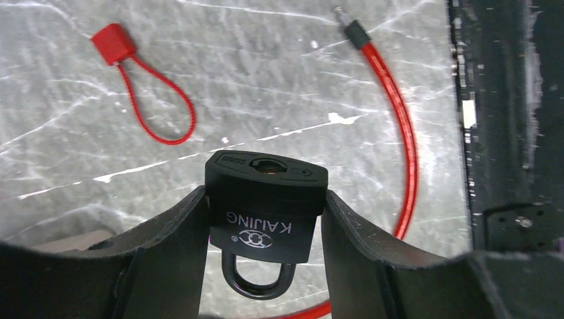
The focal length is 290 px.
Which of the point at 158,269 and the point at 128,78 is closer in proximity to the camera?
the point at 158,269

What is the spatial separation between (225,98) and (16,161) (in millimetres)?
282

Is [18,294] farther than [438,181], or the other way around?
[438,181]

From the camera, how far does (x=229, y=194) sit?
5.13 inches

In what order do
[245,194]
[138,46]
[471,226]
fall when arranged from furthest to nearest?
[471,226]
[138,46]
[245,194]

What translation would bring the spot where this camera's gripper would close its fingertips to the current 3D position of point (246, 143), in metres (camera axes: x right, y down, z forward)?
(-0.034, -0.037, 0.182)

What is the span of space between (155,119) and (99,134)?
7.5cm

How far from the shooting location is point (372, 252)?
0.072 m

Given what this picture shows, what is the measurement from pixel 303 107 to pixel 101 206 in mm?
285

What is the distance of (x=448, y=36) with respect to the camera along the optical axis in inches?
11.35

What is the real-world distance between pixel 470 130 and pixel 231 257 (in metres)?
0.294

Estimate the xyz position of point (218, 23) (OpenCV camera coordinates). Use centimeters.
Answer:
(-6.6, -14.4, 29.9)

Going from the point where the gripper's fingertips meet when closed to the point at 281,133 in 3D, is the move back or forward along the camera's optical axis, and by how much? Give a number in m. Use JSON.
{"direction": "forward", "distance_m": 0.176}

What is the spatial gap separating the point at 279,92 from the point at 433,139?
178mm

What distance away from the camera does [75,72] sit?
12.71 inches

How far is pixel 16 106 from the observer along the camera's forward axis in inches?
13.30

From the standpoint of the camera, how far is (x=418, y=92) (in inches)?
11.97

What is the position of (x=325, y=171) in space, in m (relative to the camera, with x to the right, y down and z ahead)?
(0.021, 0.005, 0.135)

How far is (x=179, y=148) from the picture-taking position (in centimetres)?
33.8

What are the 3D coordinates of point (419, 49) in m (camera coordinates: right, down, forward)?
(0.142, -0.115, 0.293)

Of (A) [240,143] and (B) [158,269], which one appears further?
(A) [240,143]

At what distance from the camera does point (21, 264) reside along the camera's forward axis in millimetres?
40

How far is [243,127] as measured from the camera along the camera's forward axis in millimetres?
326

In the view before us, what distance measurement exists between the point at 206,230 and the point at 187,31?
25.4cm

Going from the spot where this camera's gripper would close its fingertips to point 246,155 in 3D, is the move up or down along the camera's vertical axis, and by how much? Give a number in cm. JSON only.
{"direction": "up", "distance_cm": 2.0}

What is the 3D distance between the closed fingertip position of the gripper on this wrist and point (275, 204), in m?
0.022

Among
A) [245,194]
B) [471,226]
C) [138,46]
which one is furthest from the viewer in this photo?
[471,226]
